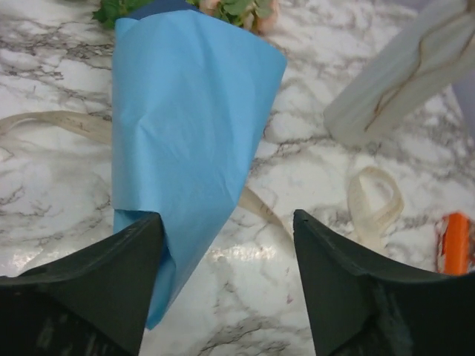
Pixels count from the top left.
**Question:** fingertips—the pale vase near x=404, y=74 distance?
**Answer:** 270 mm

**Question:** Estimate the left/right move needed to align the gripper with the orange packet near x=453, y=241.
**Answer:** Right by 304 mm

**Question:** From the tips of the fingers, how far forward along the approach axis is the orange packet near x=453, y=241?
**Answer:** 108 mm

